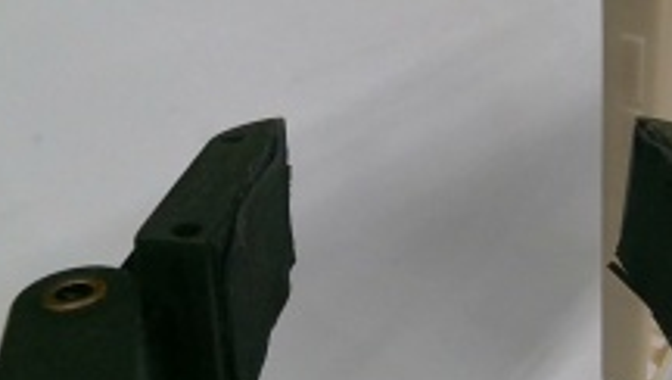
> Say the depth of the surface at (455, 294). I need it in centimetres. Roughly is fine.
26 cm.
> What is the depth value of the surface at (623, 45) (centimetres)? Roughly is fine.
11 cm.
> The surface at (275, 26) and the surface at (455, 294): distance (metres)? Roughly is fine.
0.17 m.
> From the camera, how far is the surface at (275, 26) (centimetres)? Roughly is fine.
34 cm.
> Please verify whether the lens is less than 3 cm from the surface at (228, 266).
No.
